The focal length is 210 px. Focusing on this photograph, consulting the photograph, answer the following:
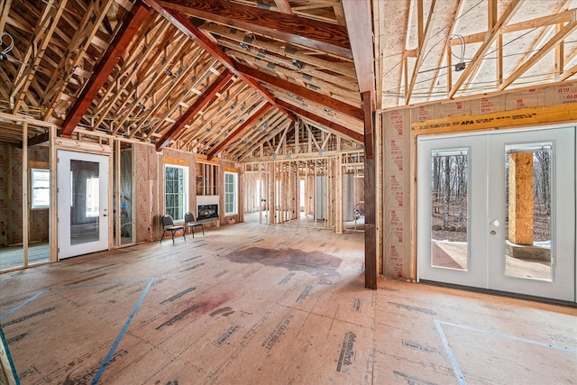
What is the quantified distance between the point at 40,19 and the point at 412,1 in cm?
517

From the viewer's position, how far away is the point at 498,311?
260 centimetres

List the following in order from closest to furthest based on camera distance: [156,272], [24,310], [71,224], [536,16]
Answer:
[536,16] < [24,310] < [156,272] < [71,224]

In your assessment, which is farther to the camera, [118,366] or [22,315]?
[22,315]

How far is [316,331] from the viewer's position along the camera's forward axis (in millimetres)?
2250

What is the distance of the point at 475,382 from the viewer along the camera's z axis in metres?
1.65

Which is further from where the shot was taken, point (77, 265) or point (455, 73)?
point (77, 265)

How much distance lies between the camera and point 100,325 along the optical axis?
2371 millimetres

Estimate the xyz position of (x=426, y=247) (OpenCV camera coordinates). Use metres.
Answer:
(2.25, 0.90, 3.40)

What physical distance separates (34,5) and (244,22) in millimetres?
3527

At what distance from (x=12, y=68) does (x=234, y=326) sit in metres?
5.89

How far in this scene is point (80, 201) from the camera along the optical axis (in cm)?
518

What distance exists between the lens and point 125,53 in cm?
428

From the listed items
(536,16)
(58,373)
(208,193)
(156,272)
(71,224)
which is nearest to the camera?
(58,373)

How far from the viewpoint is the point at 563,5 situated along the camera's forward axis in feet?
6.89

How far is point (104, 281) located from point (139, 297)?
1117mm

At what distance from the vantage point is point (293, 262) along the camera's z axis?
4.42 meters

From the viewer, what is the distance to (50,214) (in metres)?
4.51

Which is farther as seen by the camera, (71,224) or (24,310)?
(71,224)

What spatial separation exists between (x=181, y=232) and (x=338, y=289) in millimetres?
6142

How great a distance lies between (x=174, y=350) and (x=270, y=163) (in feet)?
25.7

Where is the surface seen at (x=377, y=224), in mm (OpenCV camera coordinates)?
(1527, 542, 3584)

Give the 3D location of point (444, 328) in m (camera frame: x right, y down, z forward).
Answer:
(1.72, 1.50, 2.29)
